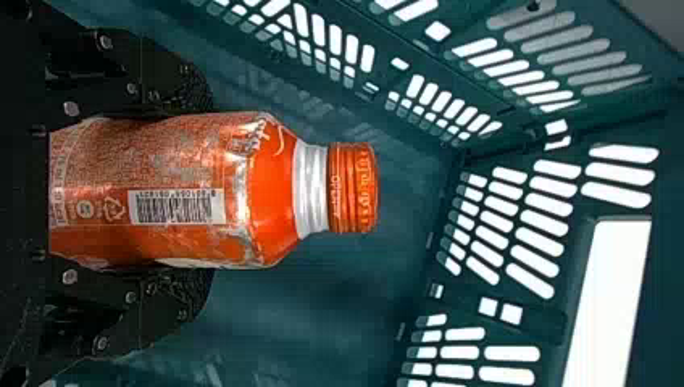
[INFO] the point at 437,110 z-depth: 29.7 cm
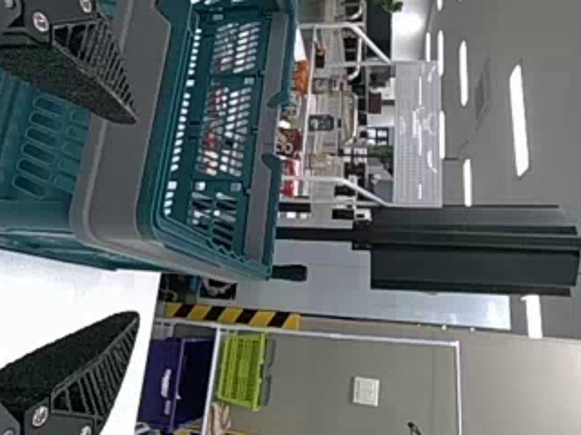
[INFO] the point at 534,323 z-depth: 329.9 cm
